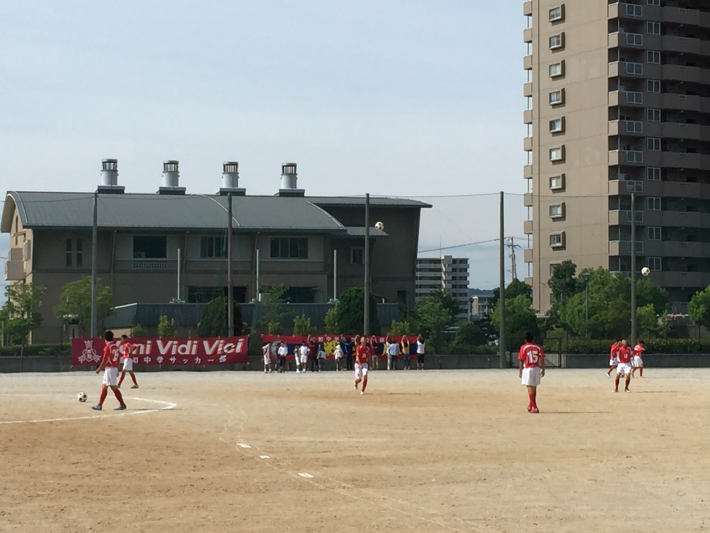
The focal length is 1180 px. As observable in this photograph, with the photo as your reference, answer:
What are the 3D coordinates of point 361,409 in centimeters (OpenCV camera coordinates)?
(15, 348, 2879)

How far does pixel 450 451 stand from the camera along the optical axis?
18.4 meters

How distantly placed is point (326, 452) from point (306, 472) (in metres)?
2.67

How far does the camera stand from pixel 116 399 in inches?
1231

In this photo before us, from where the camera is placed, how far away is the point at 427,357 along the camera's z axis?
215ft

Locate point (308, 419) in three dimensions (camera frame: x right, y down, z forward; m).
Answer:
(-0.99, 3.26, 25.18)

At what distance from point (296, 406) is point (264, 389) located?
10.1 metres

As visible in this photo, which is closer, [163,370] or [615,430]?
[615,430]

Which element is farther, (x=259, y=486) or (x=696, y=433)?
(x=696, y=433)

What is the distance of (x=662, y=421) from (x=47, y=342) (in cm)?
5907

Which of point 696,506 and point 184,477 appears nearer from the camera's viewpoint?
point 696,506

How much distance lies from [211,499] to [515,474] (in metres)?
4.30

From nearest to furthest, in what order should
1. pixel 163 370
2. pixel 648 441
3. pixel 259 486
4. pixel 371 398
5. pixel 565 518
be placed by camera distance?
pixel 565 518 → pixel 259 486 → pixel 648 441 → pixel 371 398 → pixel 163 370

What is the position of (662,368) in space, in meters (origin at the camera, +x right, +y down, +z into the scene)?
(17.04, 5.64, 65.54)

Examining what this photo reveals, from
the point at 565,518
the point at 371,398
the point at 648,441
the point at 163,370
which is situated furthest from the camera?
the point at 163,370

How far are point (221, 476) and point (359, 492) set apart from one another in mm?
2273

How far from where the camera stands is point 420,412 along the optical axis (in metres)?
27.6

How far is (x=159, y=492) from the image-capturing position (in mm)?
13782

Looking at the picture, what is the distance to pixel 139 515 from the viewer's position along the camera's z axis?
479 inches

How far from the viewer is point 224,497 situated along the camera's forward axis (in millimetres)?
13313

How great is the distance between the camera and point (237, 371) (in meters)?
60.0

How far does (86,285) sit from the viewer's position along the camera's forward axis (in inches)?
3078

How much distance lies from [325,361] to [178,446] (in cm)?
4467
